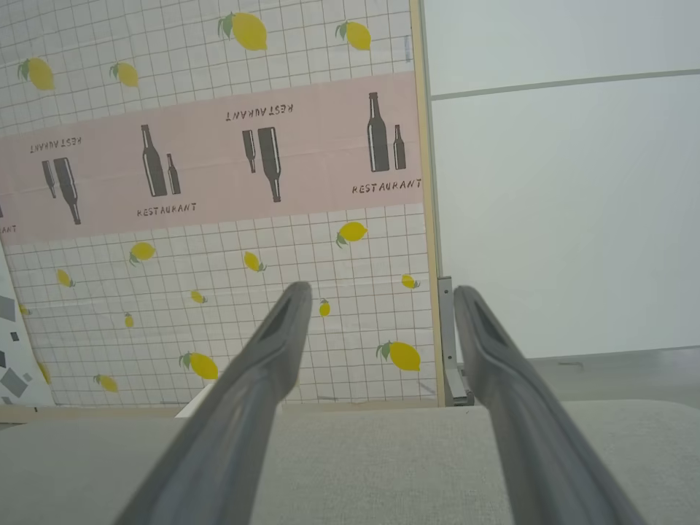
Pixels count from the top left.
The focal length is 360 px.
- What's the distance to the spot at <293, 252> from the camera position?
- About 96.1 centimetres.
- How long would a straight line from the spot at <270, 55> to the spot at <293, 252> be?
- They're about 48.9 centimetres apart.
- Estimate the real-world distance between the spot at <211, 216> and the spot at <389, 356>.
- ~60.9 centimetres
